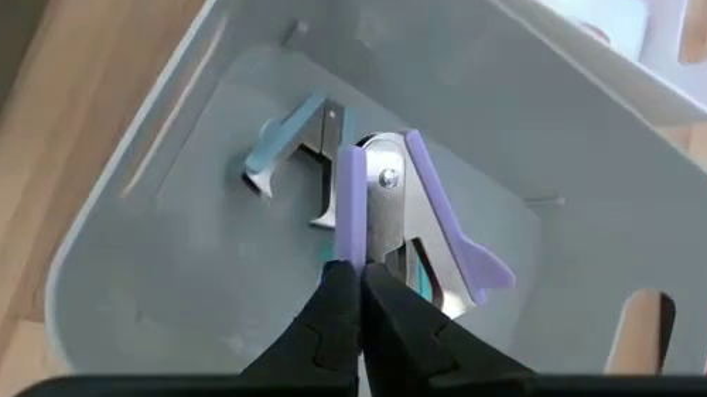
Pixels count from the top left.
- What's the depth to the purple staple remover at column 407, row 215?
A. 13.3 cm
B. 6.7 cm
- A
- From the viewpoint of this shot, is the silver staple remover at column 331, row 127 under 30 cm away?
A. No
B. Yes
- B
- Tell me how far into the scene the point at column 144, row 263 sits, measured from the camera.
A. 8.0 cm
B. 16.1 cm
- B
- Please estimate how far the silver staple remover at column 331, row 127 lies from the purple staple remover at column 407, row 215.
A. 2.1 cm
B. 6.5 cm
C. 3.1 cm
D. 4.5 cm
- B
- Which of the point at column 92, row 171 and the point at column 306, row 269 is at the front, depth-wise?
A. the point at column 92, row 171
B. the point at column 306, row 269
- A
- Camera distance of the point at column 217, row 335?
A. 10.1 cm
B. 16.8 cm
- B
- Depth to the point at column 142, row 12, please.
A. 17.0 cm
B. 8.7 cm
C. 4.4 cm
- A
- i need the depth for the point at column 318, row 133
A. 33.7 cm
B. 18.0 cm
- B
